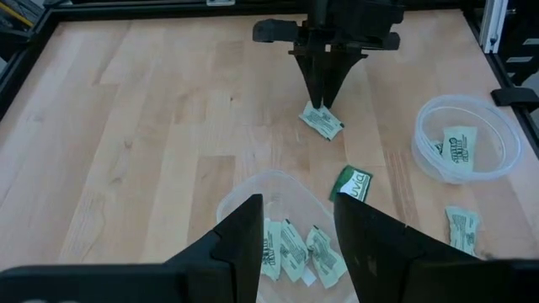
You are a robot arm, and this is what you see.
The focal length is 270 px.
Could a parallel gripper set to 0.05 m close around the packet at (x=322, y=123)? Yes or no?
Yes.
